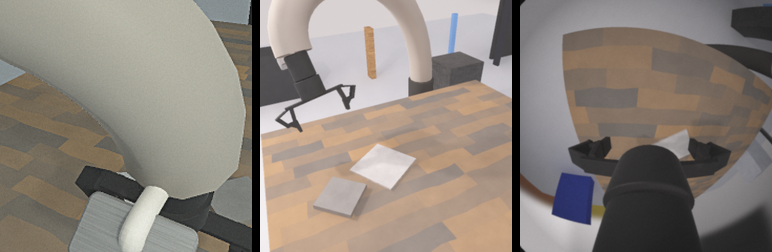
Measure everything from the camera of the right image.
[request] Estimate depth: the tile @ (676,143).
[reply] Approximately 27.4 cm
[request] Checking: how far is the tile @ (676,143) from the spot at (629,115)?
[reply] Approximately 14.2 cm
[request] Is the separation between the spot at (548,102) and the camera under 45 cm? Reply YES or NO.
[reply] NO
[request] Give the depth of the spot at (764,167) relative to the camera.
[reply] Approximately 55.8 cm
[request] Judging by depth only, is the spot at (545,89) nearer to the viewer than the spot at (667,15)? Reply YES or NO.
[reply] NO
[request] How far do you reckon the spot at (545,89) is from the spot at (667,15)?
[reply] Approximately 139.4 cm
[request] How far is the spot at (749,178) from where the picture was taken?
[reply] Approximately 65.3 cm
